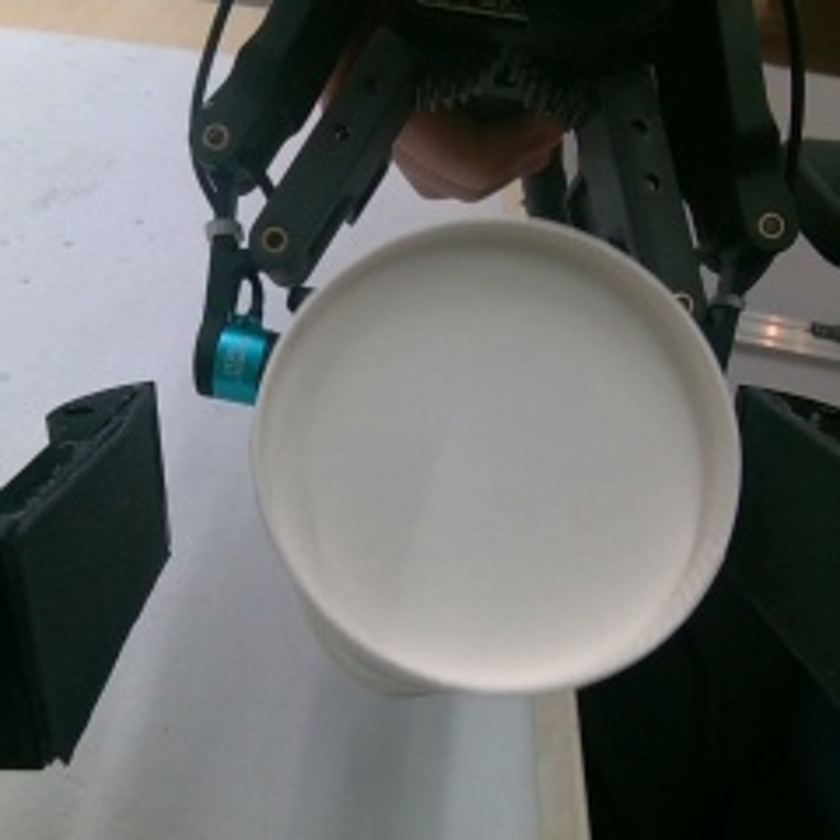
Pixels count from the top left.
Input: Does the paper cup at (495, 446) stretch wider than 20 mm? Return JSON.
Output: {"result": true}
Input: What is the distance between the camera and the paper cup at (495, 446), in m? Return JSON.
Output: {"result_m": 0.081}
